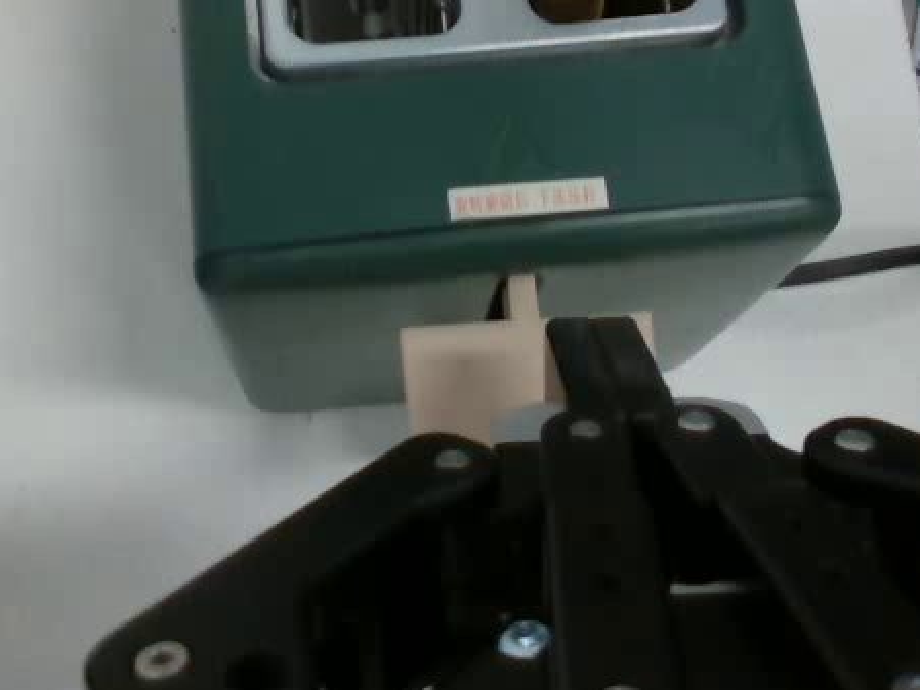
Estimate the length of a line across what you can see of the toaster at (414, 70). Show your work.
True size ≈ 12.1 cm
Edge pixels: (185, 85), (803, 46)
Size in pixels = √((803 − 185)² + (85 − 46)²) = 619 px
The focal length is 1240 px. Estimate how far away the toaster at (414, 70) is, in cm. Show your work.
Distance from the camera = focal length × true size ÷ size in pixels = 1240 × 12.1 ÷ 619 = 24.2 cm
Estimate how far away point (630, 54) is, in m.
0.240
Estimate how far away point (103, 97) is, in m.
0.408
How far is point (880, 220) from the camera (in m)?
0.402
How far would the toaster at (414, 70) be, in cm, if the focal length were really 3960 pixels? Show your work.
Distance from the camera = focal length × true size ÷ size in pixels = 3960 × 12.1 ÷ 619 = 77.4 cm
